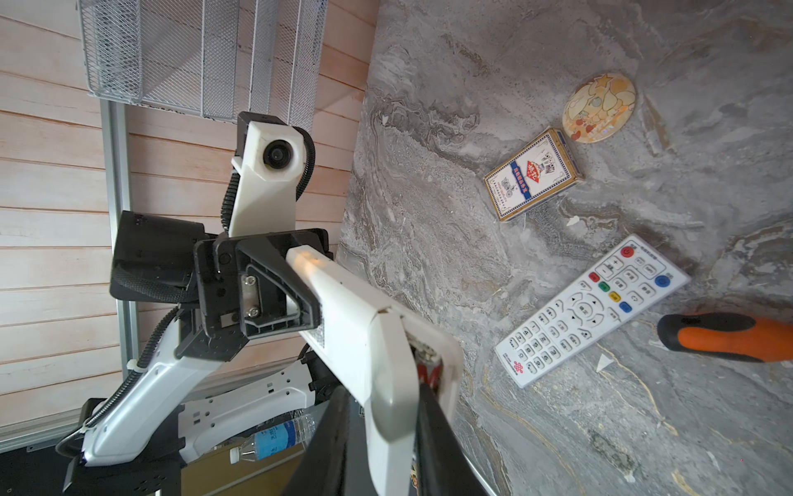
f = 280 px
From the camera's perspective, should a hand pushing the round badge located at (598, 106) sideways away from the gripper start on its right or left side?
left
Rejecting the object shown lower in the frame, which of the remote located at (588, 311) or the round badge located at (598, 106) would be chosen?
the round badge
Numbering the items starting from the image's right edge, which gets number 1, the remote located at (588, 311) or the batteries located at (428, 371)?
the remote
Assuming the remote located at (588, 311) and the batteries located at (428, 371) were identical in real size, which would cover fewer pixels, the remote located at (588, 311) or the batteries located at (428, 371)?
the remote
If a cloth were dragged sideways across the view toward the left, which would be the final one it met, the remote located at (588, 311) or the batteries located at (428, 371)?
the batteries
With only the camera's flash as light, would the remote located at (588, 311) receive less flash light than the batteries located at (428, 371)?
yes
